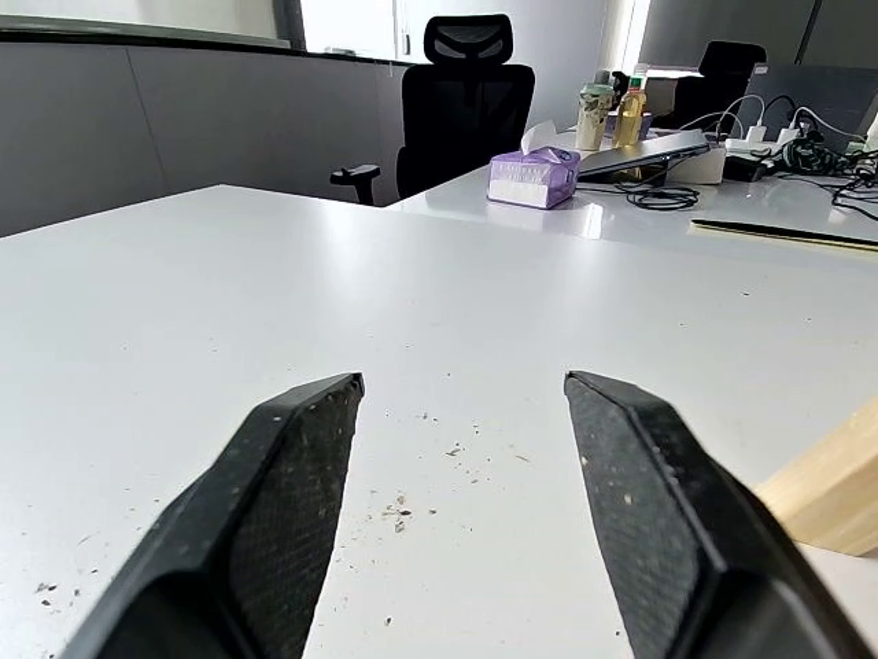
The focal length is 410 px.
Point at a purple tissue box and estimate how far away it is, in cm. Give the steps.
Pixel: (537, 176)
Opposite edges: (490, 169), (575, 182)
Apparent size = √((575 − 490)² + (182 − 169)²) = 86 px
Physical size ≈ 12.3 cm
Distance from the camera = focal length × physical size / apparent size = 410 × 12.3 / 86 = 58.6 cm
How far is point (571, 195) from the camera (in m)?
0.63
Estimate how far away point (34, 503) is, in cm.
16.0
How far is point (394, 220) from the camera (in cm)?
49.1
